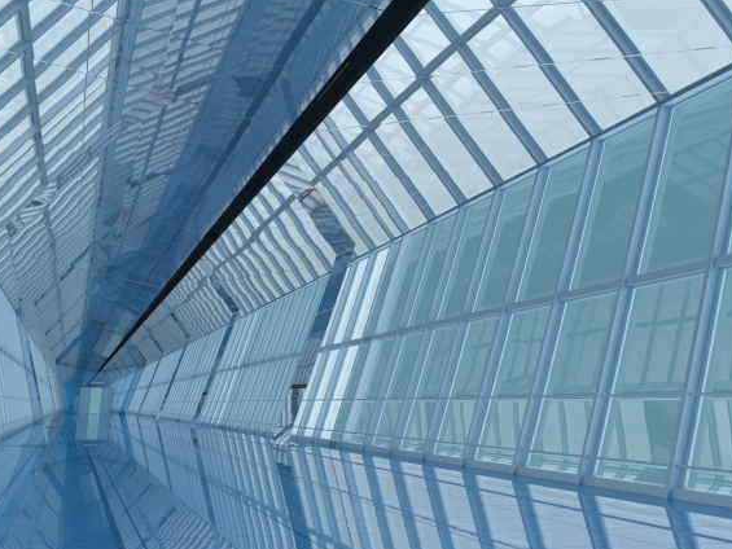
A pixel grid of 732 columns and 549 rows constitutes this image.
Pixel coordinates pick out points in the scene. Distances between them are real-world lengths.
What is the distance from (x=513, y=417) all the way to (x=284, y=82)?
80.6 ft

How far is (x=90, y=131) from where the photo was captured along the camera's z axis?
45.1 feet

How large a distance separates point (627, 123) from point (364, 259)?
11575 millimetres

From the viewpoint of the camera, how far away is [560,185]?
38500 millimetres

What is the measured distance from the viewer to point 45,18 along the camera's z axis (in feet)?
32.2

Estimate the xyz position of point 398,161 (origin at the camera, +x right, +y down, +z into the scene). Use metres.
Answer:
(0.43, -1.51, 14.71)

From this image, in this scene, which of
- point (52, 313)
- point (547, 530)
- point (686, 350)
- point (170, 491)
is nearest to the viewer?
point (547, 530)

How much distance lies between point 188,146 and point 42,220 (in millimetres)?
9407

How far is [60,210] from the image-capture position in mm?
20246

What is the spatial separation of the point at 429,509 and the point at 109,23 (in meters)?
4.92

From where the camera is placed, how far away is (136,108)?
12191mm

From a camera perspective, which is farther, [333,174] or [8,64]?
[333,174]

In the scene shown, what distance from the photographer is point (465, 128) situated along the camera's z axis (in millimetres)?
13129

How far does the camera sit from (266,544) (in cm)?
720

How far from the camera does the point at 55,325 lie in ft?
174

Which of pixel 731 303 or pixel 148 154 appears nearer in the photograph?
pixel 148 154

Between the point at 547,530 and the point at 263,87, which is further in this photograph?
the point at 263,87

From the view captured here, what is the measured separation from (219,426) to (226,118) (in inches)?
1280

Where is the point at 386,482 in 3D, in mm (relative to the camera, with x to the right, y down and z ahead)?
(253, 2215, 13030)

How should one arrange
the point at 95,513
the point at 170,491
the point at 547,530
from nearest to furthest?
the point at 547,530
the point at 95,513
the point at 170,491

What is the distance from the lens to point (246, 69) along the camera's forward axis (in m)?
9.99

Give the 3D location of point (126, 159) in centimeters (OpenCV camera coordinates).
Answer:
(-319, -155, 1491)

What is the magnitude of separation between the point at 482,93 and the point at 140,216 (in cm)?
937
